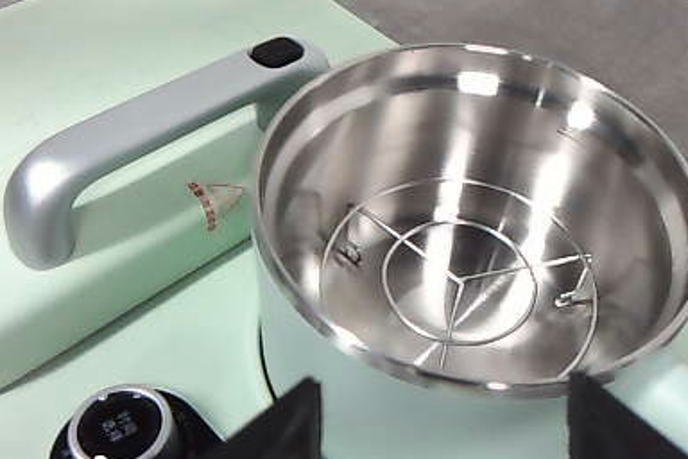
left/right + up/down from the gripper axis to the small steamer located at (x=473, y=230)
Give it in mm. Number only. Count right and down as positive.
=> 13, 58
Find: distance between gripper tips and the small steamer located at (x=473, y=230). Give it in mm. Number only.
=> 214
